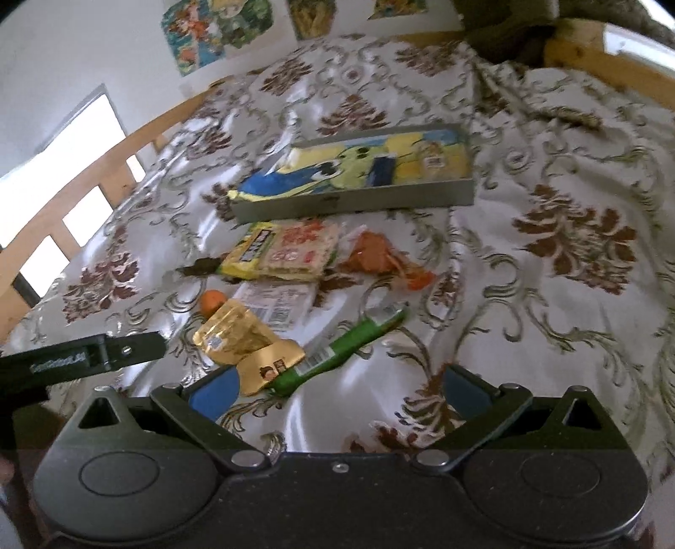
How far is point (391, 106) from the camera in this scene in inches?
25.29

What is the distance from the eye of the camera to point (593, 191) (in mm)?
290

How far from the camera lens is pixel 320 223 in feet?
1.293

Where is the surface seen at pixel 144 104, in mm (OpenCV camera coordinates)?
(-980, -928, 1138)

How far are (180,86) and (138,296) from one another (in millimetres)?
1265

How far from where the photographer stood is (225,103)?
0.890 meters

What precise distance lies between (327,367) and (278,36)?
4.279 feet

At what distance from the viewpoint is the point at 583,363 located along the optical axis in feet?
0.599

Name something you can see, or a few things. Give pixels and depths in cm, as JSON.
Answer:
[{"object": "bed", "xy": [549, 296], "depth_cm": 24.7}, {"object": "tray", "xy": [359, 201], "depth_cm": 39.4}, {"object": "snacks", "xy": [291, 254], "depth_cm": 35.3}]

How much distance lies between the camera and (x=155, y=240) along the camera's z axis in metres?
0.425

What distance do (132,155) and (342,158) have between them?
57.7 centimetres

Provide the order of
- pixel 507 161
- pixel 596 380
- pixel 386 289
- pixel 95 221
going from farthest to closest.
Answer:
1. pixel 95 221
2. pixel 507 161
3. pixel 386 289
4. pixel 596 380

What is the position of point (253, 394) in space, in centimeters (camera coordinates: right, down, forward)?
(-7.6, 8.9, 25.8)

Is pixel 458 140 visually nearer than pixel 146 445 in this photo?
No

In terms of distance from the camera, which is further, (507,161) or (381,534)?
(507,161)

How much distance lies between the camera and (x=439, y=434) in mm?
195

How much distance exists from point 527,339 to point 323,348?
178 mm

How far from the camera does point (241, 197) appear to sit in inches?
18.34
